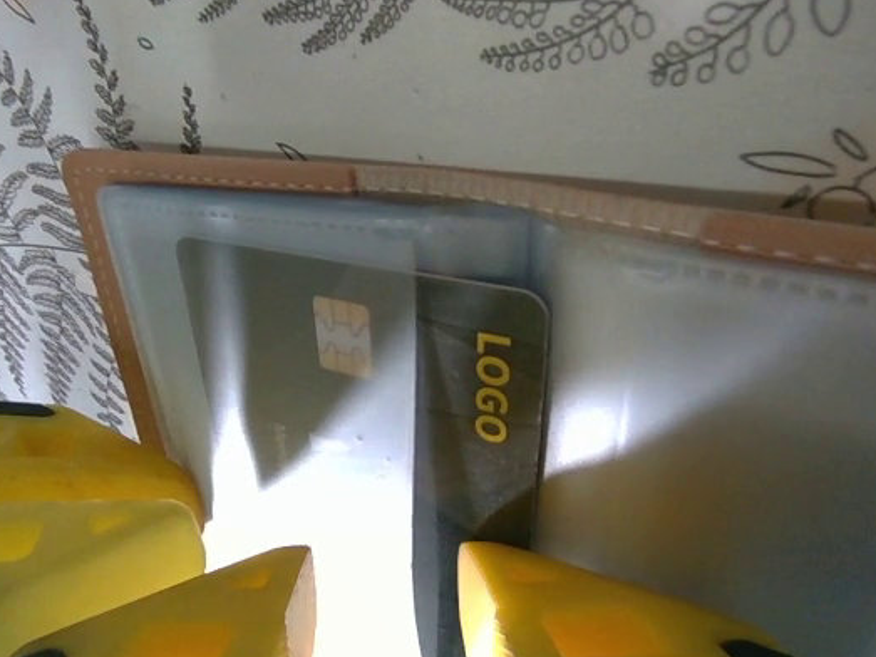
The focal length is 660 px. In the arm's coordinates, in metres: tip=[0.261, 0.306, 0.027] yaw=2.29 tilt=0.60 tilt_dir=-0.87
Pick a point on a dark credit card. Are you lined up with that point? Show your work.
Dark credit card: at (488, 386)
Where the gripper would land, going straight down: (422, 540)
Offset right in the picture ≈ 0.010 m
Offset up in the picture ≈ 0.030 m
Picture right, in the arm's axes = (cos(yaw), sin(yaw)) = (cos(2.29), sin(2.29)) = (-0.659, 0.752)
Picture up, in the arm's axes = (-sin(yaw), cos(yaw)) = (-0.752, -0.659)
Move = offset right · picture right + offset up · picture up = 0.010 · (-0.659, 0.752) + 0.030 · (-0.752, -0.659) = (-0.029, -0.012) m
New position = tip + move = (0.261, 0.306) + (-0.029, -0.012) = (0.232, 0.294) m
Length of the move = √((-0.029)² + (-0.012)²) = 0.031 m
Lined up (within 0.02 m)? 0.031 ≥ 0.02, so no
